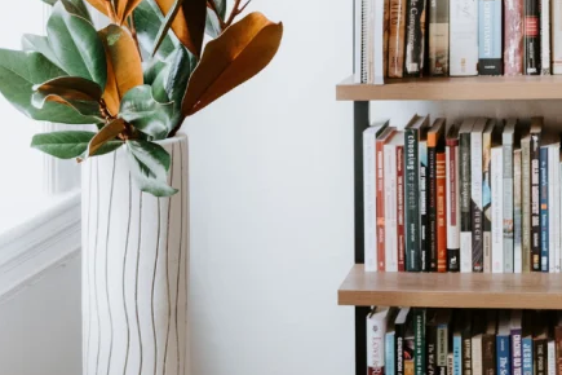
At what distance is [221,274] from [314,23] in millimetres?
529

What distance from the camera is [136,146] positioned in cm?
134

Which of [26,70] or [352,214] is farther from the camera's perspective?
[352,214]

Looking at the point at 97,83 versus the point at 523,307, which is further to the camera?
the point at 523,307

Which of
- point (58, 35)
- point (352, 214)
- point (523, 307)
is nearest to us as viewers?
point (58, 35)

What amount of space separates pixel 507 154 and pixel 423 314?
1.03ft

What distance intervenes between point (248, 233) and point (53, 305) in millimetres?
508

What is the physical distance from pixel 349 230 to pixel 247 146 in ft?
0.84

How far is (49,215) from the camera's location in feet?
5.96

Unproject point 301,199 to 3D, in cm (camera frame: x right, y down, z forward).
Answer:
(4, 2, 222)

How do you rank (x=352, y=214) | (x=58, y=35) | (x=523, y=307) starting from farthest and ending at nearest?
1. (x=352, y=214)
2. (x=523, y=307)
3. (x=58, y=35)

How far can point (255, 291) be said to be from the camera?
7.43ft

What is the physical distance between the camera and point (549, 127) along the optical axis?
207cm

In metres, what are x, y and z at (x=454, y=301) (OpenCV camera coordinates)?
(0.28, 0.18, 1.81)

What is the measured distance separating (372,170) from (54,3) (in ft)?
2.46

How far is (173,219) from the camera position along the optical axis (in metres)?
1.41

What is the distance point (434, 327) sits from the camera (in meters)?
1.95

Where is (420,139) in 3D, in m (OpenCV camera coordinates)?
(0.24, -0.08, 1.92)

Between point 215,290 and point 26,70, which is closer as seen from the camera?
point 26,70

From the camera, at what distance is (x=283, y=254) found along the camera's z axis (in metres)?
2.24

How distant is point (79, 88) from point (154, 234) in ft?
0.70

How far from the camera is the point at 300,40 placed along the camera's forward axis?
85.5 inches

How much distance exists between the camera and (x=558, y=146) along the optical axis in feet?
6.15
